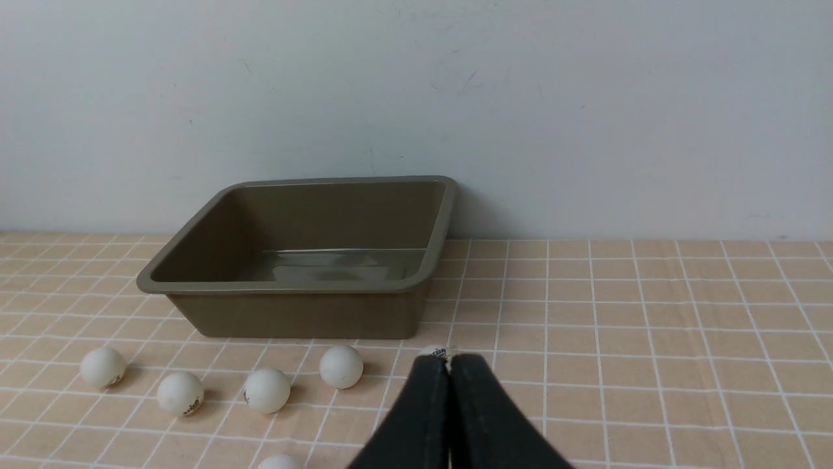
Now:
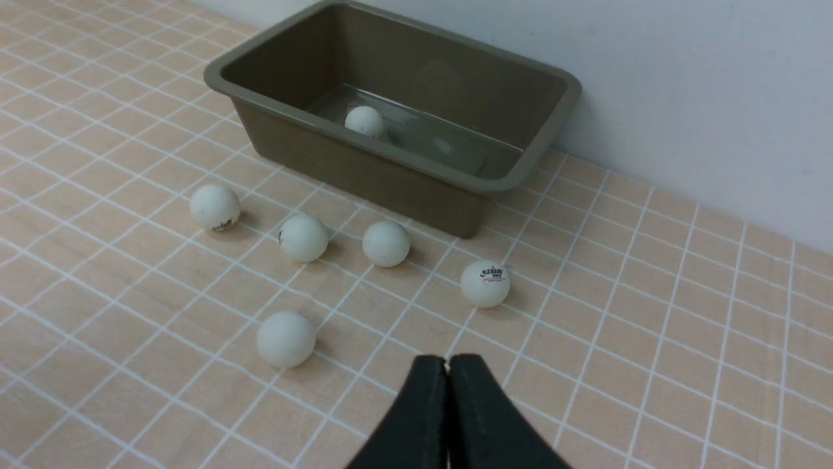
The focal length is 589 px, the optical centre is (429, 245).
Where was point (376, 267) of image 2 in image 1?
[340, 391]
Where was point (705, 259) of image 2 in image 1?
[610, 280]
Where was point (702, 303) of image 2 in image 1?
[621, 316]
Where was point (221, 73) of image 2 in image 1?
[152, 277]
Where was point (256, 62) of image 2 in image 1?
[180, 259]
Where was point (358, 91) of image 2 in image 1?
[277, 252]
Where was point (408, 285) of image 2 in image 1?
[373, 395]
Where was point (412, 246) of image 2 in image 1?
[365, 361]
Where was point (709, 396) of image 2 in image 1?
[654, 387]
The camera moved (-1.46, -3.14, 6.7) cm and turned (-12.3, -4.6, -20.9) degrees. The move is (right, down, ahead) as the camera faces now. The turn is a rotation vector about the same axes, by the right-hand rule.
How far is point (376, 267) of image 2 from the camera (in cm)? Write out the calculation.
In image 1: (340, 391)
Lens distortion: small
With the camera's turn undone = (340, 391) rotated by (12.3, 4.6, 20.9) degrees = (366, 232)
Disparity in y = 232 - 267 = -35 px
Pixels from centre = 232 - 245 = -13 px
Depth = (focal length · move down - pixels from centre · move ahead) / disparity = (589 · (-3.14) - (-13) · 6.7) / (-35) = (-1849.46 - (-87.1)) / (-35) = -1762.36 / (-35) = 50.4 cm
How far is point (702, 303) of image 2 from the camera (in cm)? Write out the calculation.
In image 1: (621, 316)
Lens distortion: small
With the camera's turn undone = (621, 316) rotated by (12.3, 4.6, 20.9) degrees = (655, 265)
Disparity in x = 655 - 702 = -47 px
Pixels from centre = 655 - 429 = 226 px
Depth = (focal length · move right - pixels from centre · move ahead) / disparity = (589 · (-1.46) - 226 · 6.7) / (-47) = (-859.94 - 1514.2) / (-47) = -2374.14 / (-47) = 50.5 cm
